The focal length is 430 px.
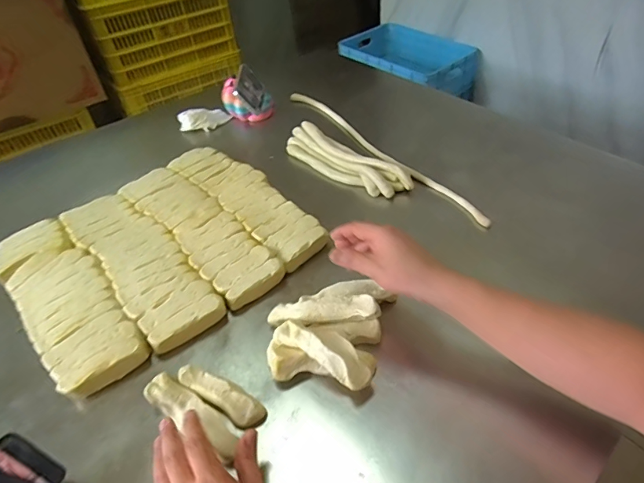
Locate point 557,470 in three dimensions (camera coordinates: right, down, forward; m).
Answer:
(0.296, 0.288, 0.507)

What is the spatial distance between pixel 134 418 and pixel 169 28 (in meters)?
1.87

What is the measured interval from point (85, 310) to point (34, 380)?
11.2 centimetres

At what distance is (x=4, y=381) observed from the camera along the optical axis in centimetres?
63.1

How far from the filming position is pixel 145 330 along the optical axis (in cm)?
60.8

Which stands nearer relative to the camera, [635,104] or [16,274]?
[16,274]

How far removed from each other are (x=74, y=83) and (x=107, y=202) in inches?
52.59

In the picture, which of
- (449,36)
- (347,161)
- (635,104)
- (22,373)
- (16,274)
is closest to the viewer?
(22,373)

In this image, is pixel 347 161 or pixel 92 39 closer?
pixel 347 161

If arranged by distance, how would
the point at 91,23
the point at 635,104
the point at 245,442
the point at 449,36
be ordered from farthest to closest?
the point at 91,23 → the point at 449,36 → the point at 635,104 → the point at 245,442

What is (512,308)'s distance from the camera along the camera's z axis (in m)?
0.44

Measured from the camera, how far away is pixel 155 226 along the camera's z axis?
747 millimetres

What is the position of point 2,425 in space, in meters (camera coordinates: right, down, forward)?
(-0.398, 0.232, 0.579)

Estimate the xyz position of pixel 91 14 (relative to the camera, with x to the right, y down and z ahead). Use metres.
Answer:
(-0.902, -0.896, 1.782)

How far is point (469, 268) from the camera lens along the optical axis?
29.52 inches

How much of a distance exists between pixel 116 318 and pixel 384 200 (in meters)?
0.48

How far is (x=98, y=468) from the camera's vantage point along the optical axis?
519mm

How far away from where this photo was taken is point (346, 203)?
86.2 centimetres

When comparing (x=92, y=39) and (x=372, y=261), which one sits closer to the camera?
(x=372, y=261)

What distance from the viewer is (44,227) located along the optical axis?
770 millimetres

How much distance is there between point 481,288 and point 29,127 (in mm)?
2046

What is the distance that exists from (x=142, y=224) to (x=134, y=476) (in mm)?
394

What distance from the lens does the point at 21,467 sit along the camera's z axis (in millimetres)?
473
